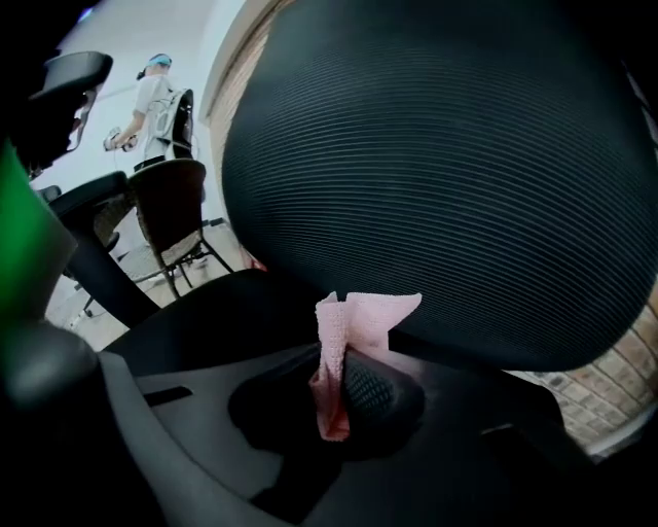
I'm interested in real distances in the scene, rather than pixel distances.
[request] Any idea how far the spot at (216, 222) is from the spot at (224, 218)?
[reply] My estimate is 5.1 inches.
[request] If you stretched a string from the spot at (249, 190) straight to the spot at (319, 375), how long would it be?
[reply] approx 6.8 inches
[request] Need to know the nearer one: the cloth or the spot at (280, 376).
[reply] Going with the spot at (280, 376).
